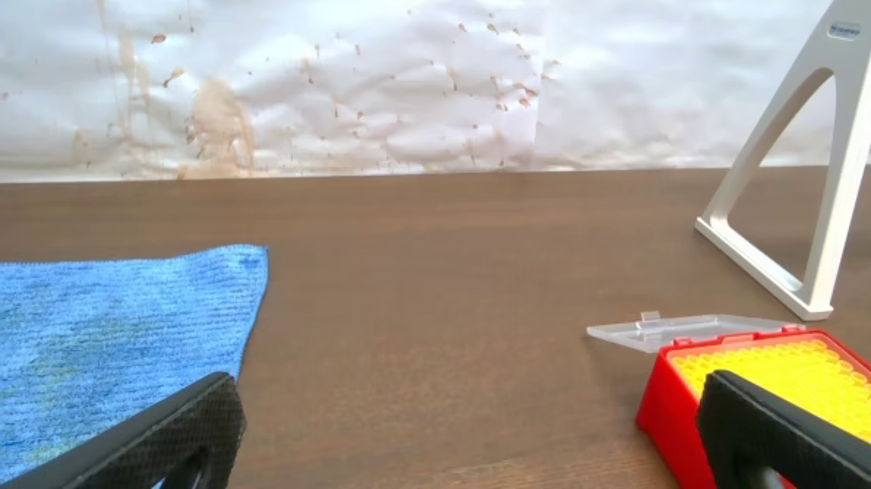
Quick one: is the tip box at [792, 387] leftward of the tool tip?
nope

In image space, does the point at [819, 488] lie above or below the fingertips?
below

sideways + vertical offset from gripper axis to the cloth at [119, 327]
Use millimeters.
257mm left, 140mm down

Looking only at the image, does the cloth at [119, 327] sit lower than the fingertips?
nope

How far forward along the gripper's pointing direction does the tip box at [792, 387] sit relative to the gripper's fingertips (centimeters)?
13.7cm

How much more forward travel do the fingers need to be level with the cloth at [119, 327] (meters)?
0.183m

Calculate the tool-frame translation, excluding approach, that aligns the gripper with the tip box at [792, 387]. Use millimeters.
178mm right, 124mm down

